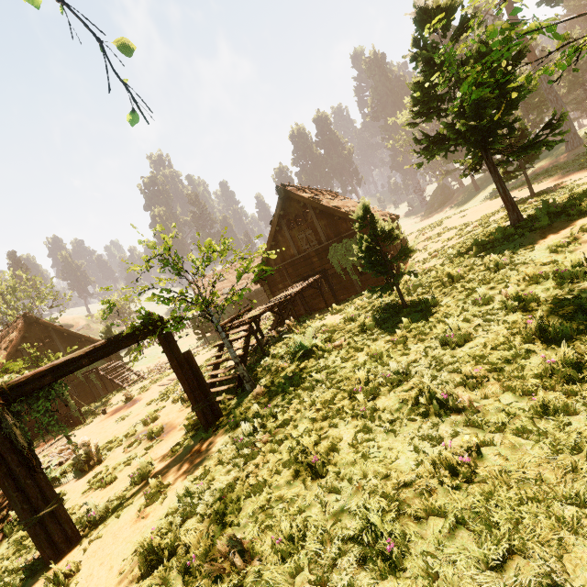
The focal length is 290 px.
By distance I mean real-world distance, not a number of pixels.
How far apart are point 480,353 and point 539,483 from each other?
99.2 inches

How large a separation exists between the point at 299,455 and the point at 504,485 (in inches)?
111

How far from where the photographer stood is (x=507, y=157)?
10.8 metres

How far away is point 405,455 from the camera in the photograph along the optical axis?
4.22m

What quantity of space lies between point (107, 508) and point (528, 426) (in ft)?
28.0

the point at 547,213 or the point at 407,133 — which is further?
the point at 407,133

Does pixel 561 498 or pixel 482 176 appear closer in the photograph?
pixel 561 498

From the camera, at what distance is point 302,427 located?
5.89m

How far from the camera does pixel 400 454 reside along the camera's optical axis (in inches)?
168

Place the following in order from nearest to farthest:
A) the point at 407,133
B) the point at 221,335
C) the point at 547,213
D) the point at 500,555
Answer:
the point at 500,555 < the point at 221,335 < the point at 547,213 < the point at 407,133

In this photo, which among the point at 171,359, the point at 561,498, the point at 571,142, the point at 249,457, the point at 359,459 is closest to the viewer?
the point at 561,498

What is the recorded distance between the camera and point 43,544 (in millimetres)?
5863

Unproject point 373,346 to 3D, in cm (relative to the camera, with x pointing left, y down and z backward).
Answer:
(-197, 130, -721)

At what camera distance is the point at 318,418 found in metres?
5.93

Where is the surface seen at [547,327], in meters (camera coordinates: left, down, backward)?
(-4.32, 0.59, -5.00)

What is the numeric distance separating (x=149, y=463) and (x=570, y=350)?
9269 millimetres

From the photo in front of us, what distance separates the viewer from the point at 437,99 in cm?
1120

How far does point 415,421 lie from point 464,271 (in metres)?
6.14

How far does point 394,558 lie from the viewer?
306 cm

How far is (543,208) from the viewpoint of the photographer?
415 inches

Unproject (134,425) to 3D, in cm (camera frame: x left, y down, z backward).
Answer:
(663, 549, -1223)

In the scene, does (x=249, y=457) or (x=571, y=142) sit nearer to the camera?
(x=249, y=457)

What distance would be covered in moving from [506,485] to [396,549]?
138cm
